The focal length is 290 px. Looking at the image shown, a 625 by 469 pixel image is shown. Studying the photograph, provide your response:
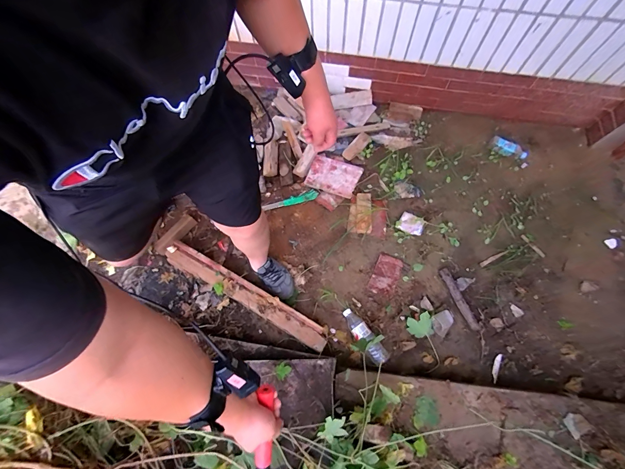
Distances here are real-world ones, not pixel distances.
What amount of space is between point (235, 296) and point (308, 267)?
30.5cm

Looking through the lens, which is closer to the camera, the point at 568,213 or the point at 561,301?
the point at 561,301

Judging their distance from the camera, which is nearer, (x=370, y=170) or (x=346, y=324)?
(x=346, y=324)

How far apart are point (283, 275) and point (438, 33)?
115.3 cm

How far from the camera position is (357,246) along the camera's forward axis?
1238 millimetres

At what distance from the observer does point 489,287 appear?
114.5 centimetres

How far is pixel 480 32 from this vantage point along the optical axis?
1.091 m

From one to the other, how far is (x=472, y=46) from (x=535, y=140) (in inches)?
23.63

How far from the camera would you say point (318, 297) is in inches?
45.39

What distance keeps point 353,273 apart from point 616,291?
101.1cm

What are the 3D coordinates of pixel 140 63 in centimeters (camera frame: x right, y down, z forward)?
(-11.9, -11.9, 19.9)

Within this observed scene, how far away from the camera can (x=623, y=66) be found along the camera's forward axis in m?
1.104

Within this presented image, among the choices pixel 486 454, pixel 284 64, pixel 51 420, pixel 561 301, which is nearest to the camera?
pixel 284 64

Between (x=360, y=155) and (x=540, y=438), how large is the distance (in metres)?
1.190

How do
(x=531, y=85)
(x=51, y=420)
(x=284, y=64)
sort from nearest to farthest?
(x=284, y=64), (x=51, y=420), (x=531, y=85)

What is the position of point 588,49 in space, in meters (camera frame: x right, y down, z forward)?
(1.072, -0.720, 1.083)

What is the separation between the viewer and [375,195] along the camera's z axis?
4.325 feet

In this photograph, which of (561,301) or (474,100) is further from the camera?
(474,100)

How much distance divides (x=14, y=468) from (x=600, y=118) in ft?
7.507

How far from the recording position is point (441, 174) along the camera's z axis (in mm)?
1341

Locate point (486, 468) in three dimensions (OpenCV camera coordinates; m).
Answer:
(0.501, 0.671, 0.833)

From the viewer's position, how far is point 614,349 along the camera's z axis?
1.004m

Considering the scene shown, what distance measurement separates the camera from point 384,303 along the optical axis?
113.1 cm
